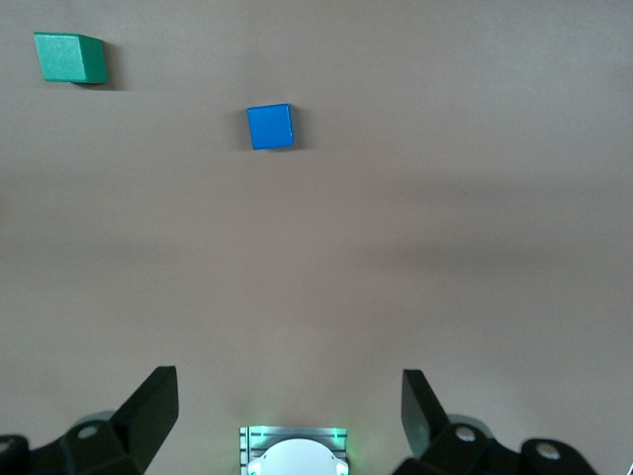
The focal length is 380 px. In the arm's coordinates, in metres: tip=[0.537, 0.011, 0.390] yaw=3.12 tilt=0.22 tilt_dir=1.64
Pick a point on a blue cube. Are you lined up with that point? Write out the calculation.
Blue cube: at (269, 121)
Spot straight below the gripper: (302, 190)
Error right in the image ≈ -0.038 m
Error up in the image ≈ 0.094 m
Image right, in the arm's axes = (cos(yaw), sin(yaw)) = (cos(3.12), sin(3.12)) = (-1.000, 0.022)
Image up, in the arm's axes = (-sin(yaw), cos(yaw)) = (-0.022, -1.000)
Move = error right × image right + error up × image up = -0.038 × (-1.000, 0.022) + 0.094 × (-0.022, -1.000) = (0.036, -0.095) m
New position = tip + move = (0.537, 0.011) + (0.036, -0.095) = (0.573, -0.084) m
Distance to move = √(0.036² + (-0.095)²) = 0.102 m
Lined up (within 0.02 m)? 0.102 ≥ 0.02, so no
